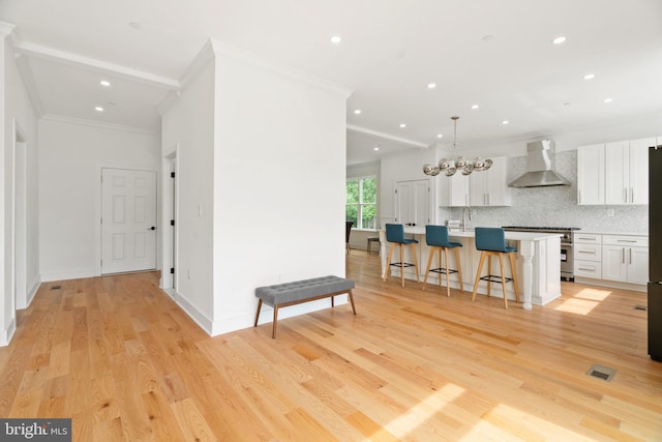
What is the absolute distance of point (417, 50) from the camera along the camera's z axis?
315 cm

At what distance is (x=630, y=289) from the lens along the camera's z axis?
198 inches

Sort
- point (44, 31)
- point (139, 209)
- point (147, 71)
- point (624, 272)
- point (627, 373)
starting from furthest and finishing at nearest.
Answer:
point (139, 209)
point (624, 272)
point (147, 71)
point (44, 31)
point (627, 373)

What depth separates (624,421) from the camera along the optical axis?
183 centimetres

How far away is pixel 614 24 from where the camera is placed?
2.70 meters

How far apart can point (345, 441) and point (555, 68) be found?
14.0ft

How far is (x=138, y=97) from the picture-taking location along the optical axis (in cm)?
440

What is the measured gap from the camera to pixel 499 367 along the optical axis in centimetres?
247

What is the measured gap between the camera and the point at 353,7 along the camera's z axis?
2484mm

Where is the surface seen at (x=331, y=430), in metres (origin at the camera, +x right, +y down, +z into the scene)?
(0.00, 1.18, 1.76)

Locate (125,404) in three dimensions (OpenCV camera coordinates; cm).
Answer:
(-131, 117, 198)

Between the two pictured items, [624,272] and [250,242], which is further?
[624,272]

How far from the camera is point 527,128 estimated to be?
602cm

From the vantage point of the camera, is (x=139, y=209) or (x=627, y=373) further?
(x=139, y=209)

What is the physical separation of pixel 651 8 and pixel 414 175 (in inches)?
218

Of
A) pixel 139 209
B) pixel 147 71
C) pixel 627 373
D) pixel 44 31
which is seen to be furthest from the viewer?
pixel 139 209

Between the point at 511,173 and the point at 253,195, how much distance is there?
19.6 ft

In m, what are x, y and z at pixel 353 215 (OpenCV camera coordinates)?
(0.76, -0.18, 10.62)

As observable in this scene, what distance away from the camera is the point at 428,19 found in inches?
104

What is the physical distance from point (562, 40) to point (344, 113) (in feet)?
7.79

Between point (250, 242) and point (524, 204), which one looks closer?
point (250, 242)

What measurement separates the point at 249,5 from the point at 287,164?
1563 millimetres

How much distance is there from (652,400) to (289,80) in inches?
163
